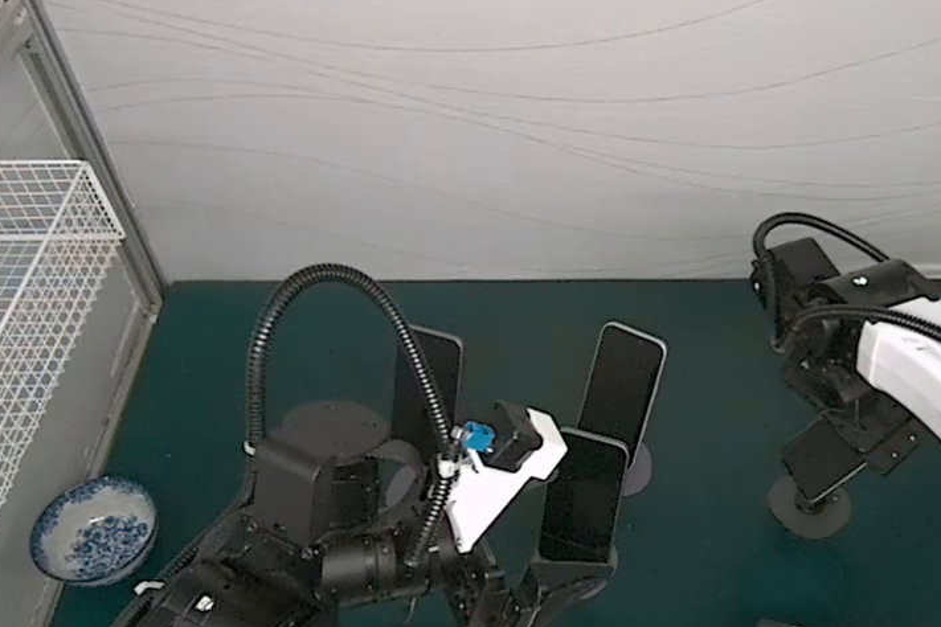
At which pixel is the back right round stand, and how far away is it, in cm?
(821, 517), 103.1 cm
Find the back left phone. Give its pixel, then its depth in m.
(424, 385), 0.552 m
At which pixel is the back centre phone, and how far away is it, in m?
(627, 368), 0.972 m
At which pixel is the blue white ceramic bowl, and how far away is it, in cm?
(114, 521), 99.8 cm
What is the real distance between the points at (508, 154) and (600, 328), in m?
0.270
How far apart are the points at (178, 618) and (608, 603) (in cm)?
53.4
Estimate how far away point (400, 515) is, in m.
0.595
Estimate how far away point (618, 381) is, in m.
0.974
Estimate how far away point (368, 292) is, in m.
0.539
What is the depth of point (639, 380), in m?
0.964
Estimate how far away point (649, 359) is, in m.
0.958
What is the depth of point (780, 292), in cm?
78.6
